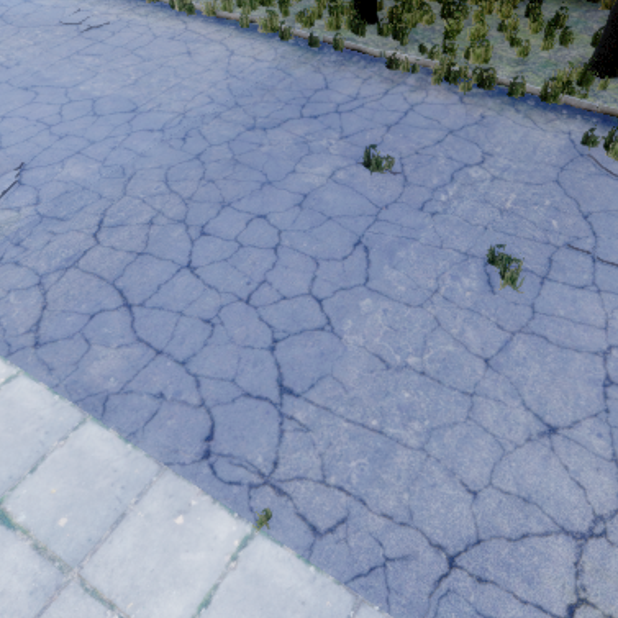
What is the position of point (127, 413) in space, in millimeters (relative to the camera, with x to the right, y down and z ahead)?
(-1728, 967, 5378)

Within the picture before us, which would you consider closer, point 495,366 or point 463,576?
point 463,576

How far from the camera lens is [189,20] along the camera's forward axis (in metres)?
12.2

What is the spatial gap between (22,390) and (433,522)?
4.15m

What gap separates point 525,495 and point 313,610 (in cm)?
199

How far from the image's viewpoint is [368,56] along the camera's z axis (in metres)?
10.7

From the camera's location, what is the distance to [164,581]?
4416 millimetres

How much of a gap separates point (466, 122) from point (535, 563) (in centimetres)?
707

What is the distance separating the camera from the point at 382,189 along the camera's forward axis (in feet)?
24.9

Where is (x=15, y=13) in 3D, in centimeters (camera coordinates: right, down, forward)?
(-706, -721, 1261)

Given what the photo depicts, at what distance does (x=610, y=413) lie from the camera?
5.09 metres

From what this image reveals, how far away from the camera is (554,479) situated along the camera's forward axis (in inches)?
186

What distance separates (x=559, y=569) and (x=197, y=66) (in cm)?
1036

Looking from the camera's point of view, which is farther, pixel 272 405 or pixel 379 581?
pixel 272 405

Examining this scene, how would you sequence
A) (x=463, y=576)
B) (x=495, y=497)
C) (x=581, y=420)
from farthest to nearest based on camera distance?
1. (x=581, y=420)
2. (x=495, y=497)
3. (x=463, y=576)

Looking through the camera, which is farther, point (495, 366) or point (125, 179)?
point (125, 179)

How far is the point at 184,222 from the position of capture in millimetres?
7249

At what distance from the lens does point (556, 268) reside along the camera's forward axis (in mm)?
6412

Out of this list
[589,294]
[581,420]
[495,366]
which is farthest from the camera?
[589,294]

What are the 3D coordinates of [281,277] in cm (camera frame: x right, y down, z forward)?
(-32, -42, 649)

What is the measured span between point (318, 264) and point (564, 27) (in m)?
10.1

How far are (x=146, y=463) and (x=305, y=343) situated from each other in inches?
75.0

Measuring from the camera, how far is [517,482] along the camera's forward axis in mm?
4723
